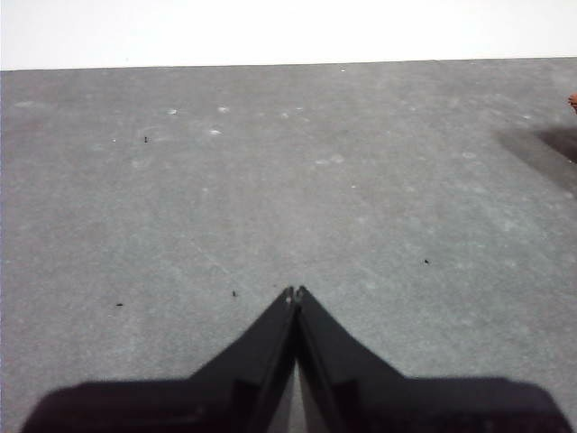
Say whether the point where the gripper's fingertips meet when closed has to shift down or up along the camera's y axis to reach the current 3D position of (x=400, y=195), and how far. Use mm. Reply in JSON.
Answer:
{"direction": "up", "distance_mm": 48}

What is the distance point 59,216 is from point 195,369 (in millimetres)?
195

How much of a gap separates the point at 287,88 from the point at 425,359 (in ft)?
1.555

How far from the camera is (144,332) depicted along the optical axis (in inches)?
9.80

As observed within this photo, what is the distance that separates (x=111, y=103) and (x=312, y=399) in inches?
21.37

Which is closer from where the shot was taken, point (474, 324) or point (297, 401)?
point (297, 401)

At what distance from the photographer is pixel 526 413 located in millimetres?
52

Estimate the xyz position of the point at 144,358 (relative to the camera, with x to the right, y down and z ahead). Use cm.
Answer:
(-8.6, 8.1, 23.4)

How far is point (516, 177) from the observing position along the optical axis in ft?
1.392

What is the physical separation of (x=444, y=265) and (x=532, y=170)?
0.676 feet

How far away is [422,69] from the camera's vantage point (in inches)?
28.29

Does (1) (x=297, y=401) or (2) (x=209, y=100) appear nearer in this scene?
(1) (x=297, y=401)

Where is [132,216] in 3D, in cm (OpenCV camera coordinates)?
(-13.6, -0.1, 34.3)

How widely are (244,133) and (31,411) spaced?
347 millimetres

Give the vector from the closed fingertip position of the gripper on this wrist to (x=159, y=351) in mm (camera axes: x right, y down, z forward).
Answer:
(-79, 51, 106)

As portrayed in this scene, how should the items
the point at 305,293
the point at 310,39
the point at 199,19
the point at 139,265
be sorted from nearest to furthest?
the point at 305,293 → the point at 139,265 → the point at 199,19 → the point at 310,39

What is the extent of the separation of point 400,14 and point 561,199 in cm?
47.9

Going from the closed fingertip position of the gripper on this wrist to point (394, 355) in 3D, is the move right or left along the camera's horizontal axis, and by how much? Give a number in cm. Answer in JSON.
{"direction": "right", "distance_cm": 5.9}

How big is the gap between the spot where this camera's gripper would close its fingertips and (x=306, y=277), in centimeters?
16.2

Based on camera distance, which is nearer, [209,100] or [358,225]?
[358,225]

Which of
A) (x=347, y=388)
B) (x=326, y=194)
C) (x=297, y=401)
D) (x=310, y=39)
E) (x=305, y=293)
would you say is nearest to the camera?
(x=347, y=388)

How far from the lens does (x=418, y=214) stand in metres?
0.363

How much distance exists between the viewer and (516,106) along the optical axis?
23.25 inches

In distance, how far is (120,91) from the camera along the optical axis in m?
0.575

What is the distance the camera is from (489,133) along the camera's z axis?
1.680ft

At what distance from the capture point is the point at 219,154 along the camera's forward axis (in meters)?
0.437

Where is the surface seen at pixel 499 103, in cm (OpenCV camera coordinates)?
(29.7, -16.7, 60.2)
